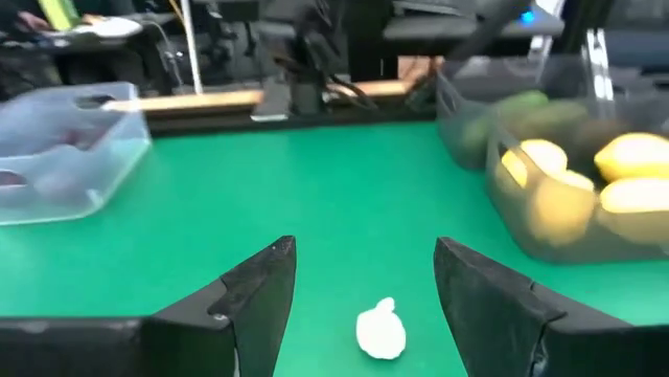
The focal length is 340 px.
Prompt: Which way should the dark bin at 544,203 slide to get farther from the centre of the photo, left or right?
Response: right

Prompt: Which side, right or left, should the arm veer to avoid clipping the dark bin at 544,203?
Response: left

